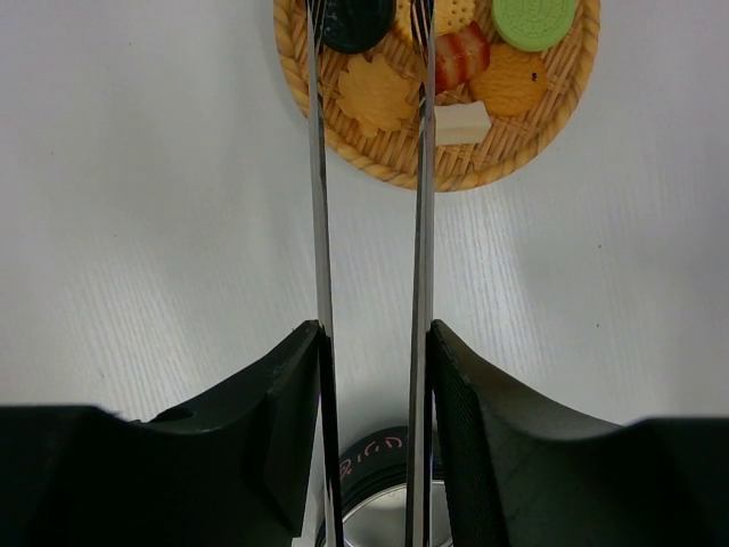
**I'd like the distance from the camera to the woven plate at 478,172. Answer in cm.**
approx. 25.5 centimeters

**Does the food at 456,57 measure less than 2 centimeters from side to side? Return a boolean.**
false

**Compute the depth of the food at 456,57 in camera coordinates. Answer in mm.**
approx. 233 millimeters

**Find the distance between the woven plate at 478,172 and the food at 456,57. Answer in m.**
approx. 0.062 meters

